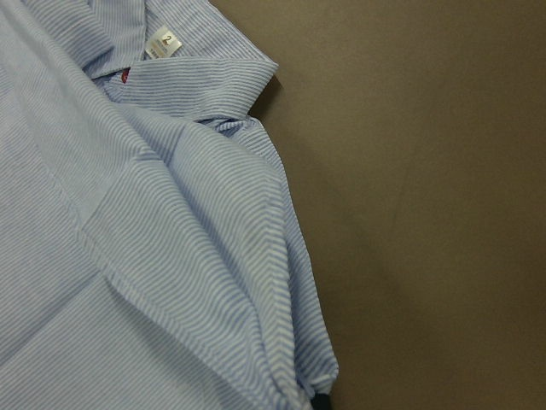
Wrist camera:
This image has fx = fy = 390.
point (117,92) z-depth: 259 mm.
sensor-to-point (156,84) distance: 253 mm.
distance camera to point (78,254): 240 mm.
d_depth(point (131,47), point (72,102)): 55 mm.
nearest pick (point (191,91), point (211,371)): Point (211,371).
